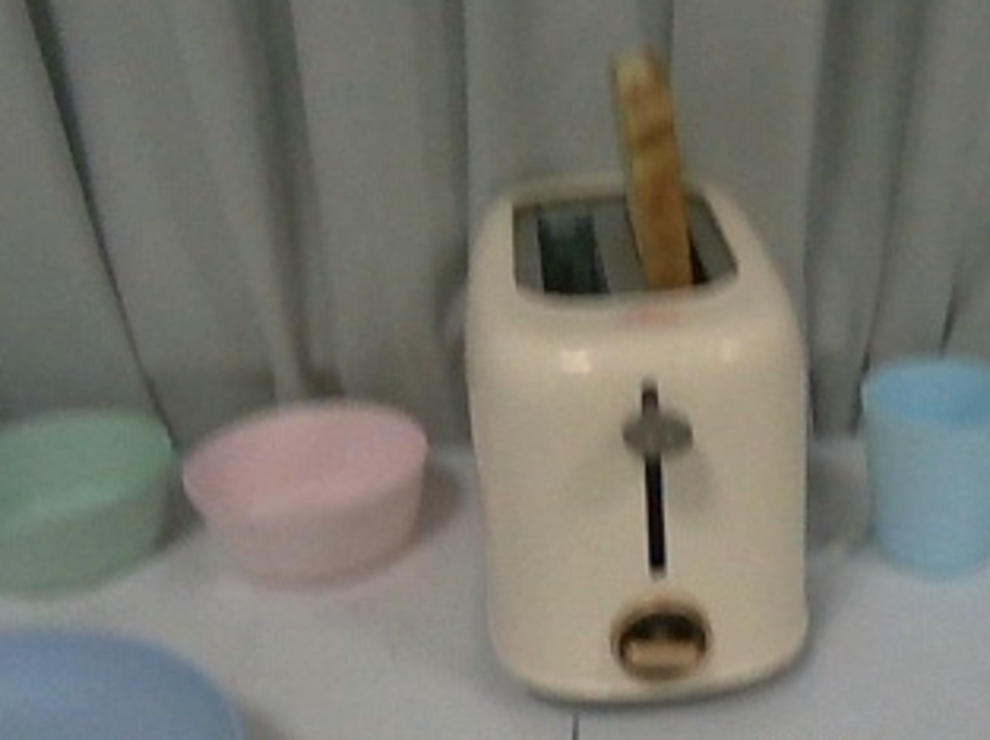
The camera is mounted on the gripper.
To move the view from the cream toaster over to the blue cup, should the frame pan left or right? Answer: right
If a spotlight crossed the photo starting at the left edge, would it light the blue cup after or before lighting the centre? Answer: after
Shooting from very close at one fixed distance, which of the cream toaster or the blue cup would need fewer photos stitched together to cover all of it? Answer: the blue cup
